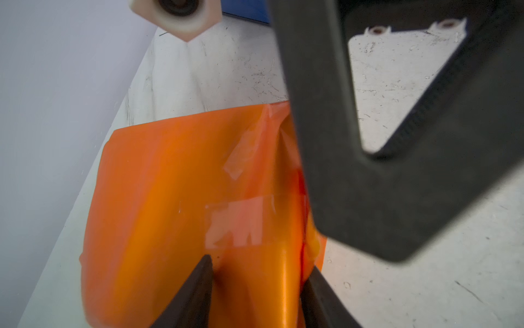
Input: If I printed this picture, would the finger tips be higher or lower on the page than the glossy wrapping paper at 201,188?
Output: lower
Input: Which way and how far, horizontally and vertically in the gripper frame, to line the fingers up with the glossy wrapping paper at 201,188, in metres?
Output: left by 0.035 metres and up by 0.023 metres
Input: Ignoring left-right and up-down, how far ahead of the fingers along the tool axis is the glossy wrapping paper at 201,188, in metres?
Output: 0.034 metres
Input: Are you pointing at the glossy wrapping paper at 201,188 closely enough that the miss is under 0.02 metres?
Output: no
